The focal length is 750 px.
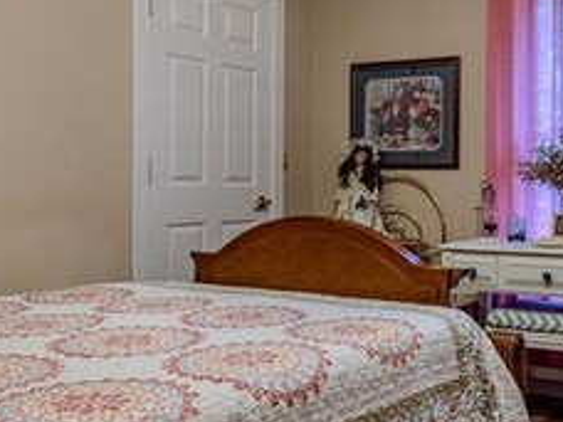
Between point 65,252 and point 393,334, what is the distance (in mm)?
1879

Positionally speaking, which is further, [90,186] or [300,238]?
[90,186]

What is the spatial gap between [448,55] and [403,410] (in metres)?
2.65

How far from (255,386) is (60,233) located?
2.04 meters

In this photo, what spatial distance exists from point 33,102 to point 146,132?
57cm

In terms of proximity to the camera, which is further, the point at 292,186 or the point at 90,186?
the point at 292,186

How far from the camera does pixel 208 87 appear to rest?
401cm

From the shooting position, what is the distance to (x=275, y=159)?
172 inches

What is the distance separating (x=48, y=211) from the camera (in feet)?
11.1

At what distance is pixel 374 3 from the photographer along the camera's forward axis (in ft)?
14.3

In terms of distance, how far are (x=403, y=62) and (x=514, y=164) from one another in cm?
92

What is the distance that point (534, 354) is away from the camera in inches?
149

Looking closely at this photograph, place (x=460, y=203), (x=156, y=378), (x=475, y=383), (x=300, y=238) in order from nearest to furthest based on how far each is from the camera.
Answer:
1. (x=156, y=378)
2. (x=475, y=383)
3. (x=300, y=238)
4. (x=460, y=203)

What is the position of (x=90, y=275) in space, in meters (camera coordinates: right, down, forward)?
(-0.81, 0.28, 3.54)

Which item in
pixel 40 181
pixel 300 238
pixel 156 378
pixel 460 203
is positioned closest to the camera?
pixel 156 378

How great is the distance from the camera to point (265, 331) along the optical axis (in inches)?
80.8

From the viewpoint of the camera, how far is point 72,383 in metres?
1.62

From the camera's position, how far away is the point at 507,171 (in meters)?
3.77

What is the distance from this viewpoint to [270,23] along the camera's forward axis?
4.31 metres

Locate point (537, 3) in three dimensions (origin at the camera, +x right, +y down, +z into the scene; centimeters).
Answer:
(131, -107, 365)

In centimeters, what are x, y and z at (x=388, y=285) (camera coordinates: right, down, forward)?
(36, 24, 247)

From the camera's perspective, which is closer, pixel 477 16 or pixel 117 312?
pixel 117 312

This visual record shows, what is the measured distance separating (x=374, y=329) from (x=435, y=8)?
102 inches
